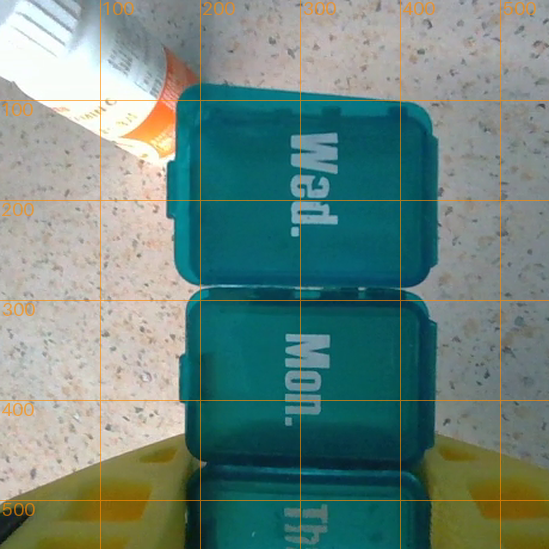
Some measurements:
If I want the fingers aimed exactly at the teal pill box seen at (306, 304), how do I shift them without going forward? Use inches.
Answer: left by 0.0 inches, then up by 1.5 inches
